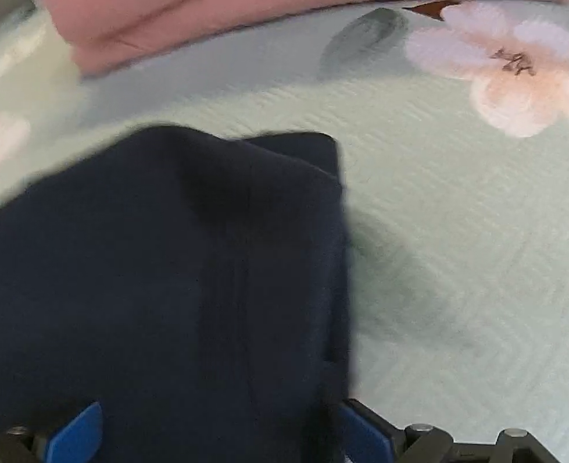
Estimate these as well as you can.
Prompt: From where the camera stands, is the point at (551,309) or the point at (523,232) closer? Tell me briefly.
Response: the point at (551,309)

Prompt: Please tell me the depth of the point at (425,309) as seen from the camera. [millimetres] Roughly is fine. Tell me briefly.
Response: Maybe 193 millimetres.

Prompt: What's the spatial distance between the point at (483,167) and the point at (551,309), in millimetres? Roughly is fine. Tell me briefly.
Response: Roughly 93 millimetres in a straight line.

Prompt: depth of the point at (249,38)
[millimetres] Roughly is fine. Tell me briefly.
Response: About 388 millimetres.

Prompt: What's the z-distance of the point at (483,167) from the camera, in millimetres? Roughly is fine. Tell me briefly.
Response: Maybe 235 millimetres.

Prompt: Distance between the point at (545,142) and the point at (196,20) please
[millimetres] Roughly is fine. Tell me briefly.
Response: approx 340 millimetres

